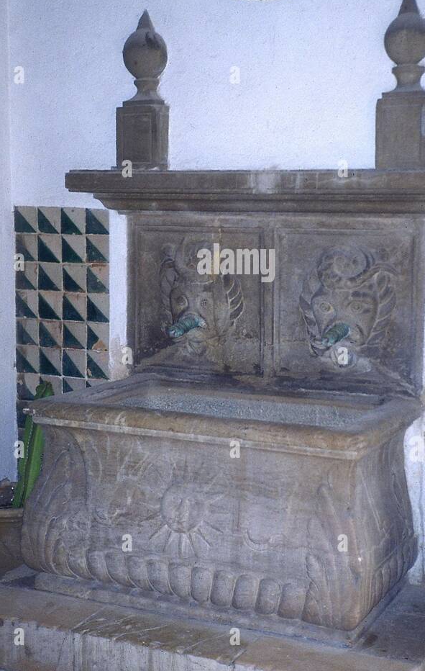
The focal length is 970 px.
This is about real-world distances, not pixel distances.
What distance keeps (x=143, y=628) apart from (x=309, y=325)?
1.16 m

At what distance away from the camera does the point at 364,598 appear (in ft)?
9.03

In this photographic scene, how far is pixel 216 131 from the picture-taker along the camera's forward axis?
3.53 metres

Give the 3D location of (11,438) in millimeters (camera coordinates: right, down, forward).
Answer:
(-825, 423, 4018)

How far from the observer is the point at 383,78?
324 centimetres

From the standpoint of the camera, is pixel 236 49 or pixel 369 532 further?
pixel 236 49

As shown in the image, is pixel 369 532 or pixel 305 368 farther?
pixel 305 368

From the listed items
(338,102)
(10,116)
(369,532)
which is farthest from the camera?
(10,116)

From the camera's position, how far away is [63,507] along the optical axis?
3.14 m

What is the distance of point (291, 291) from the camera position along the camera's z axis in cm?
341

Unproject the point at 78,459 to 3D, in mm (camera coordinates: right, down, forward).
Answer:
(-428, 395, 3112)

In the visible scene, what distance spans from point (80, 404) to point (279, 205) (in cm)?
96

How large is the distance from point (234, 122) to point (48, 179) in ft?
2.72

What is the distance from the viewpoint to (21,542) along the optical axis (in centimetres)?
325

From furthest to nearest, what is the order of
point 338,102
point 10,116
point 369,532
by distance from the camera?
point 10,116, point 338,102, point 369,532

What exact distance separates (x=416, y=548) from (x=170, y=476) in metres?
0.89

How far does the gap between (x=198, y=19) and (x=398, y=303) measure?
1.28 m

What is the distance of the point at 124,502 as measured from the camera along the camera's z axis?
3033 millimetres

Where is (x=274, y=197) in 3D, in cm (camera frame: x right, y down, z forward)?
(21, -47, 327)

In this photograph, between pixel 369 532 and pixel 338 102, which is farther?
pixel 338 102

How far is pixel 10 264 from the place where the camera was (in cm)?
394

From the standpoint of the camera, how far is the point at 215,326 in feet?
11.6

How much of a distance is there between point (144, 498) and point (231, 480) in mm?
305
